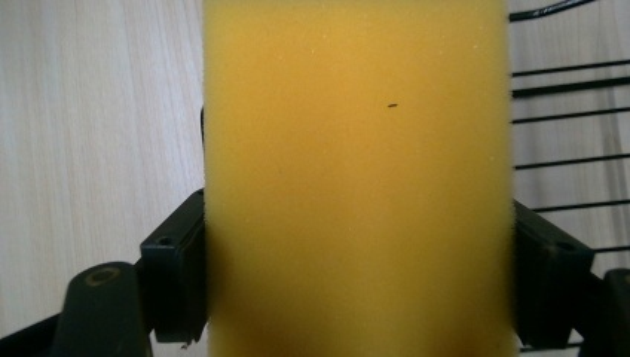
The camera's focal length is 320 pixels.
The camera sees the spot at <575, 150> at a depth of 16 cm.
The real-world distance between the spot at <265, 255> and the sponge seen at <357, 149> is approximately 3 cm.
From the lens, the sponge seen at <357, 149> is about 6 cm away.
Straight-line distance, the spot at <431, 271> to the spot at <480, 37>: 5 cm.
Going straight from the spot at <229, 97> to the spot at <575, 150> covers 17 cm.
